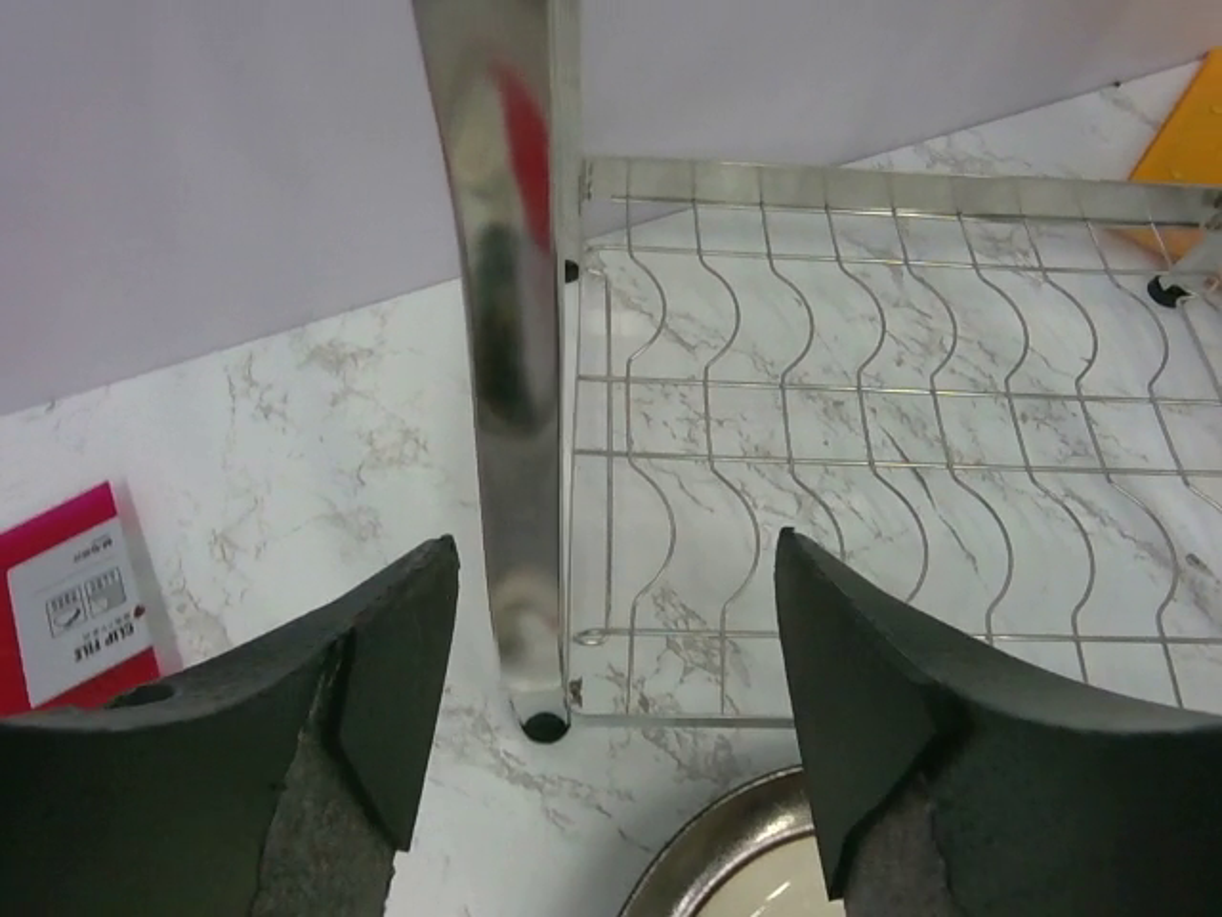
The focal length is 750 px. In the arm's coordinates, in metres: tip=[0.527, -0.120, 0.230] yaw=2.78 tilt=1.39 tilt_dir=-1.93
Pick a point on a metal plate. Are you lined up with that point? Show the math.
Metal plate: at (760, 816)
Where the gripper would land if lowered vertically: (612, 735)
Gap right in the picture ≈ 0.062 m
Gap up in the picture ≈ -0.034 m
Picture right, in the arm's axes = (cos(yaw), sin(yaw)) = (cos(2.78), sin(2.78)) = (-0.935, 0.354)
Picture up, in the arm's axes = (-sin(yaw), cos(yaw)) = (-0.354, -0.935)
Move = gap right * picture right + gap up * picture up = 0.062 * (-0.935, 0.354) + (-0.034) * (-0.354, -0.935) = (-0.046, 0.054) m
Target = tip + move = (0.527, -0.120) + (-0.046, 0.054) = (0.481, -0.066) m
Length of the move = sqrt((-0.046)^2 + 0.054^2) = 0.071 m
Lined up (within 0.02 m)? 0.071 >= 0.02, so no
